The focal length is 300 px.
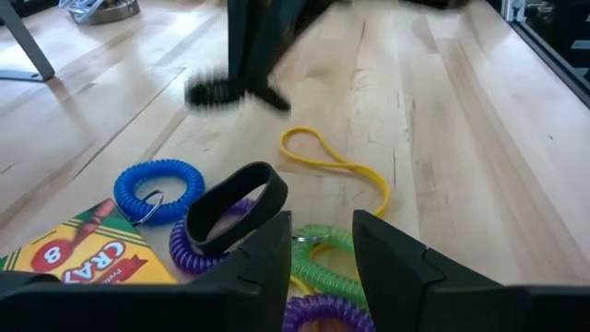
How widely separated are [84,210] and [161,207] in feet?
0.17

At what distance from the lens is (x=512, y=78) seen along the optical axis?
0.27m

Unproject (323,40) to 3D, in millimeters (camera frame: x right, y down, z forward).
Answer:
(31, -154, 355)

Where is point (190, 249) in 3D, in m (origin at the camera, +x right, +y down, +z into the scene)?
(-0.051, 0.038, 0.143)

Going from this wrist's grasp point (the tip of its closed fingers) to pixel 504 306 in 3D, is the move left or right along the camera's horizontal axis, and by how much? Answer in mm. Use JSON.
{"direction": "right", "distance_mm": 18}

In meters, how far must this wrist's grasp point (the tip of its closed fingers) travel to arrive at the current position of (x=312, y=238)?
0.04

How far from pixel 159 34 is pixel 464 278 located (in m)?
0.45

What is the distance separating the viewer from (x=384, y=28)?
0.38m

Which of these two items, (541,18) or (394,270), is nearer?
(394,270)

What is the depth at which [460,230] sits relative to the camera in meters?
0.15

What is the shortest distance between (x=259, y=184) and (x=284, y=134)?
0.07 metres

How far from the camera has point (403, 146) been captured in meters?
0.20

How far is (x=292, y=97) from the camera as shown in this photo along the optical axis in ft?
0.85

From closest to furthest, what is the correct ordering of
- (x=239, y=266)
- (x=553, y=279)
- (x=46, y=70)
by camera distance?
(x=239, y=266), (x=553, y=279), (x=46, y=70)

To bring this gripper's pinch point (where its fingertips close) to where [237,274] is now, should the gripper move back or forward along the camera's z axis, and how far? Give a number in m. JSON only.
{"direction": "back", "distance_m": 0.049}

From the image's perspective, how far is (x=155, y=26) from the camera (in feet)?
1.39

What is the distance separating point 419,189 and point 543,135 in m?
0.11

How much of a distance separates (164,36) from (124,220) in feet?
1.07

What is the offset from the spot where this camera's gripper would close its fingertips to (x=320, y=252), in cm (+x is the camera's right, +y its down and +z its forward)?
(0.1, 2.0, 3.2)

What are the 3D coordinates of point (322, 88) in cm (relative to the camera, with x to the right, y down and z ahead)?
(2.2, -7.2, 26.8)

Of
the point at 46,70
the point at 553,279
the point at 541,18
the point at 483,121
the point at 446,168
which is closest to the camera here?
the point at 553,279

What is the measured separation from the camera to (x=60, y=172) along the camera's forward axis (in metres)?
0.20

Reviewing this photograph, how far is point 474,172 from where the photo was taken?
0.18m

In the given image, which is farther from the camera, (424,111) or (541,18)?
(541,18)

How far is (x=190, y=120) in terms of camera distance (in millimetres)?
241

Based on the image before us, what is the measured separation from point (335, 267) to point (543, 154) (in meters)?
0.17
